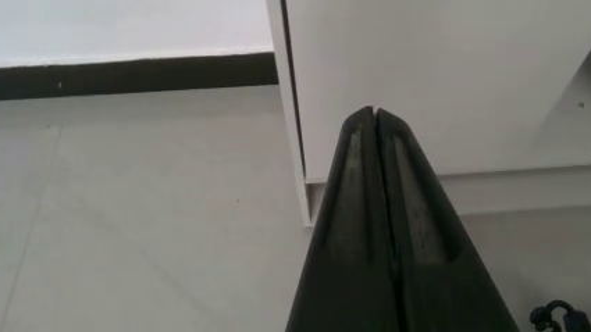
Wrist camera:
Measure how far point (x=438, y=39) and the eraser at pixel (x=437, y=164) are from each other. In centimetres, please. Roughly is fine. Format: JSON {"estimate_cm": null}
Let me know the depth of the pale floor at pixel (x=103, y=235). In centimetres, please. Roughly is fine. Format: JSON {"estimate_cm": 70}
